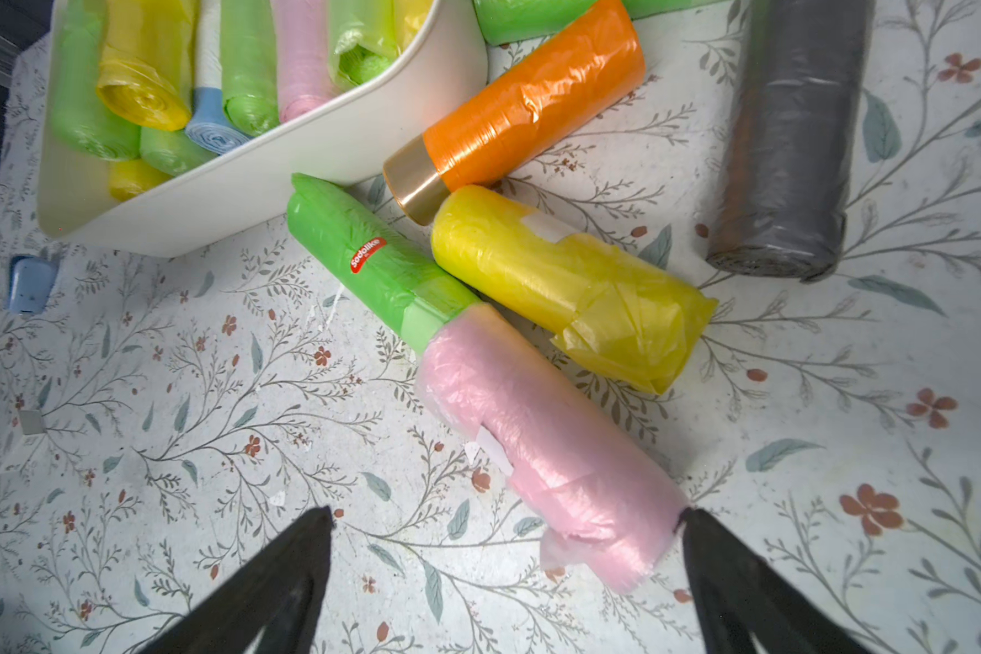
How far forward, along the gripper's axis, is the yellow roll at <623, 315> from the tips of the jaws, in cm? 7.6
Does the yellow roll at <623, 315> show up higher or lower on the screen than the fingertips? Higher
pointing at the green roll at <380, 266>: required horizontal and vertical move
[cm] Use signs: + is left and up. (7.4, 1.9)
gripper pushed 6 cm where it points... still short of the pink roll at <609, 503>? Nope
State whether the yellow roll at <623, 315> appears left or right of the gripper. right
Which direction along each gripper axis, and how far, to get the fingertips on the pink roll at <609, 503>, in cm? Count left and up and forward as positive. (-3.9, -3.9, 4.0)
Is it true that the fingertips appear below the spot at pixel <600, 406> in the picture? Yep
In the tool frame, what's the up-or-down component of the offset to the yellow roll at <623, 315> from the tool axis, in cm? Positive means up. 2.0
